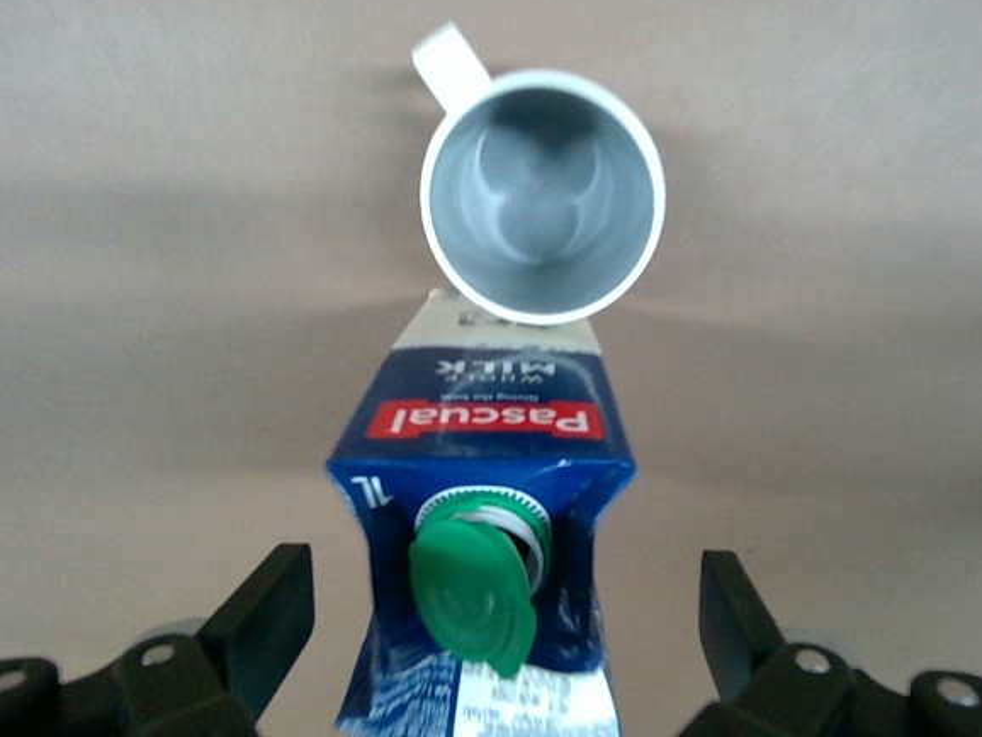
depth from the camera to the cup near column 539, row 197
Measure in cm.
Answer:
30.7 centimetres
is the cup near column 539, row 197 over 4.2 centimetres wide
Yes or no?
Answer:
yes
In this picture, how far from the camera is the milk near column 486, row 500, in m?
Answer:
0.146 metres
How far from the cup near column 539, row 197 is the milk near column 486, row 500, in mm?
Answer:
190 millimetres
